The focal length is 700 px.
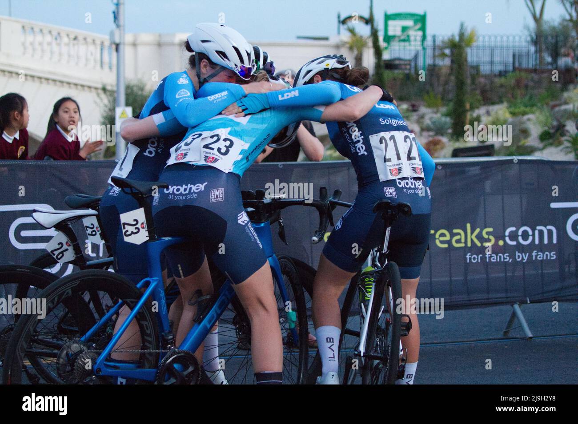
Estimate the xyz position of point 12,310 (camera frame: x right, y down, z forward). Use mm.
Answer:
(-1521, 542, 3848)

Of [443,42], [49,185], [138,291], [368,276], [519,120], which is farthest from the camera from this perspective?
[443,42]

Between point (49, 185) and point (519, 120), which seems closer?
point (49, 185)

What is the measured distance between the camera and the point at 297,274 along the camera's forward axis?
4.16 metres

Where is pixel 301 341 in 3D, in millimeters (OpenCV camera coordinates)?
(72, 766, 4133)

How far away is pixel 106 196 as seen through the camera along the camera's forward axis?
12.9 ft

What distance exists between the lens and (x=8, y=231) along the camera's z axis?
5.59 metres

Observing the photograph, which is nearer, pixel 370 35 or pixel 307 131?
pixel 307 131

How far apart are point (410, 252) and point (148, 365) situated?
1.55 metres

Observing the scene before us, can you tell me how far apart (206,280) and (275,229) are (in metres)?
2.23

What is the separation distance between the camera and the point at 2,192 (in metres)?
5.61

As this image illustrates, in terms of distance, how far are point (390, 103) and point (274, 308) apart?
1.35 m

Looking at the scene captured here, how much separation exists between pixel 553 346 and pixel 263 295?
11.4 ft

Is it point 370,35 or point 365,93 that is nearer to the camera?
point 365,93

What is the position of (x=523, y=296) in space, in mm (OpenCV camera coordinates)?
(2101, 759, 6262)

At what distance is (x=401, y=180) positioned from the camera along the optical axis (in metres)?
3.80

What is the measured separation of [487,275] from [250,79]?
11.2 ft

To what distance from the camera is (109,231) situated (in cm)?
395

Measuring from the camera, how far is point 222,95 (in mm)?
3459

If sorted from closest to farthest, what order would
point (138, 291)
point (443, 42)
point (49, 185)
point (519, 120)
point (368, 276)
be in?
point (138, 291), point (368, 276), point (49, 185), point (519, 120), point (443, 42)

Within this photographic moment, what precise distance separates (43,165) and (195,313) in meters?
2.66

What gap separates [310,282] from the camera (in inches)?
167

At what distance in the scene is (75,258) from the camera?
169 inches
